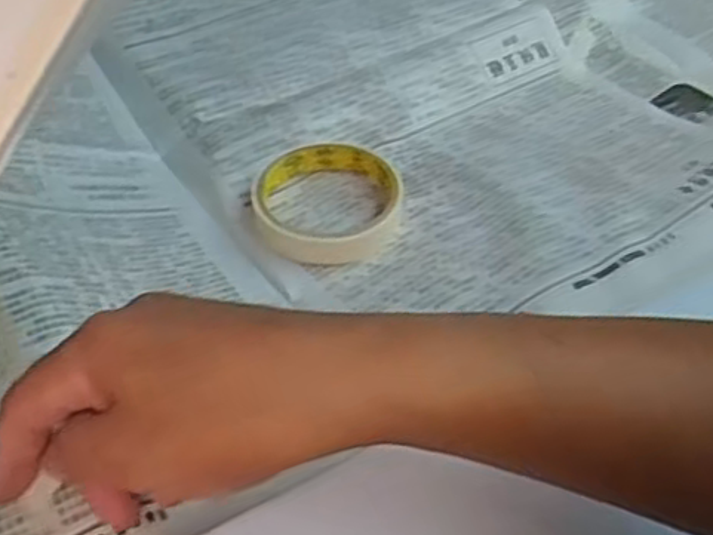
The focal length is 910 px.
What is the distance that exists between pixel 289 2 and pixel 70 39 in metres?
0.50

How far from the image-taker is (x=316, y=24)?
2.158 feet

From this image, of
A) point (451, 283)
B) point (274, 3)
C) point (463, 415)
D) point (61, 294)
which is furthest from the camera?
point (274, 3)

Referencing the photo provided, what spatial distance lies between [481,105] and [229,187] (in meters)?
0.20

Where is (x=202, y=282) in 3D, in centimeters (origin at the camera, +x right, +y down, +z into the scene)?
(-8.4, 0.7, 49.3)

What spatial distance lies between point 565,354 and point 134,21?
0.47m

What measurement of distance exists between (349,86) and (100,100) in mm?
166

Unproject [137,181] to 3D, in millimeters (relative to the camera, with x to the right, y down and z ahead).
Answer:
(-135, -53, 550)

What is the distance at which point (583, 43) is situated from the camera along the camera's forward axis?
69.0cm

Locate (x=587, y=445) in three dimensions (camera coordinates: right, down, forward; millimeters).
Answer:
(71, 54, 288)

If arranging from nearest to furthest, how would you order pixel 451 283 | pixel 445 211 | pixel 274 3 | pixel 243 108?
pixel 451 283 < pixel 445 211 < pixel 243 108 < pixel 274 3

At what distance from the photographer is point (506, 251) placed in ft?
1.67

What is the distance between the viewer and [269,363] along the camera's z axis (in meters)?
0.28

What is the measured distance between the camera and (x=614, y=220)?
0.53 meters

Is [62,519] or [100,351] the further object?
[62,519]

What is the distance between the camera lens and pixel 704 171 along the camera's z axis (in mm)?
567

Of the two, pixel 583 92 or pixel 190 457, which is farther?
pixel 583 92

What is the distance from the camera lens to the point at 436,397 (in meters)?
0.28

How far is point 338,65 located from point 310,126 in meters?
0.07

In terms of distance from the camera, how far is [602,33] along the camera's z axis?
0.70 m

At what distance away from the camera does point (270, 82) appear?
61.7cm

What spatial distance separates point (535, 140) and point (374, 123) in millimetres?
109

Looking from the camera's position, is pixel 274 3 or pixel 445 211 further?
pixel 274 3
